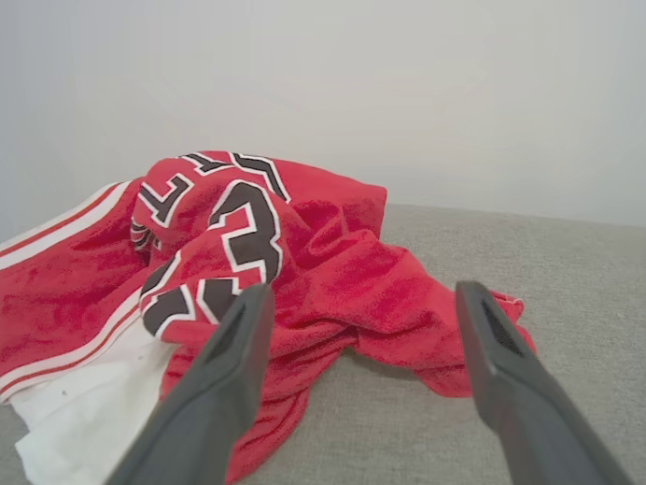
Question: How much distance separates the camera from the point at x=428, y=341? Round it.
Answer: The camera is 22 centimeters from the point at x=428, y=341.

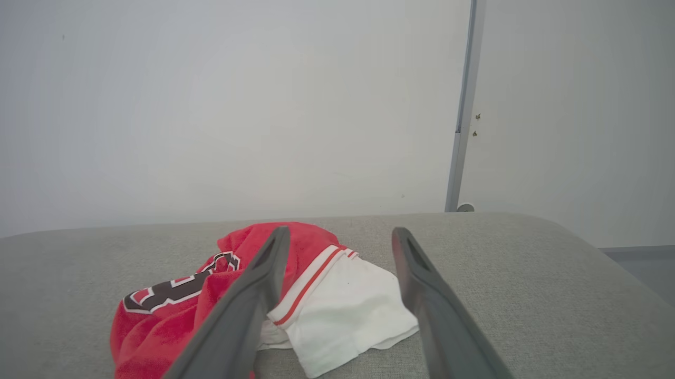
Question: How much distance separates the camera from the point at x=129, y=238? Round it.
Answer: The camera is 40 centimeters from the point at x=129, y=238.

